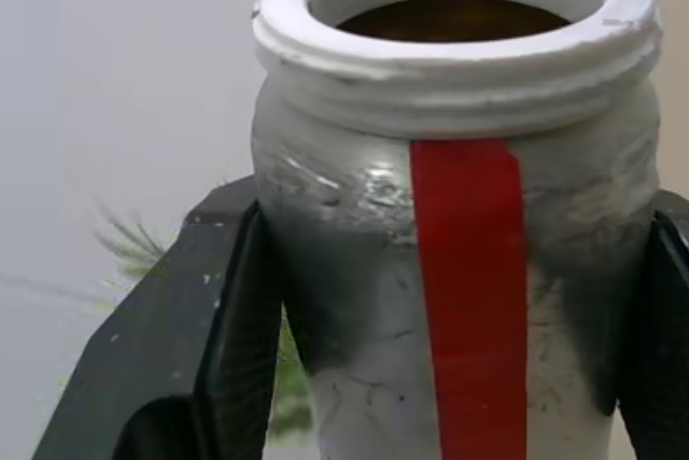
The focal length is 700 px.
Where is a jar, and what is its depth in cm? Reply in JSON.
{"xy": [455, 228], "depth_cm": 6.3}
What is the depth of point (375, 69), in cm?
6.1
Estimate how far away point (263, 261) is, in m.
0.08
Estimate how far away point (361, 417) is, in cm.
8.0
